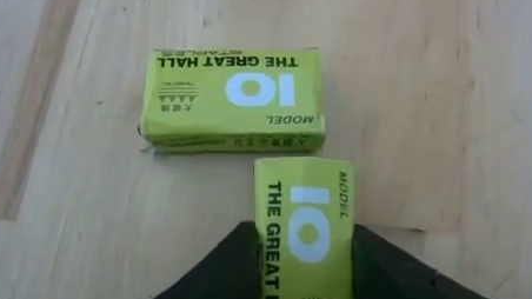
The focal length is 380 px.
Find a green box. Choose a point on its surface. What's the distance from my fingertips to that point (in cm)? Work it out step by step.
Where the fingertips would meet: at (303, 240), depth ≈ 11.0 cm
Green box: at (232, 99), depth ≈ 9.9 cm
Forward = object depth - fingertip depth = 9.9 - 11.0 = -1.1 cm
Right of the fingertips ≈ -1.9 cm
Down from the fingertips ≈ -3.8 cm
Straight-line distance = √(forward² + right² + down²) = √((-1.1)² + (-1.9)² + (-3.8)²) = 4.4 cm
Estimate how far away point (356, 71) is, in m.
0.117
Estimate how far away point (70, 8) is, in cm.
12.2
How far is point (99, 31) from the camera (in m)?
0.120
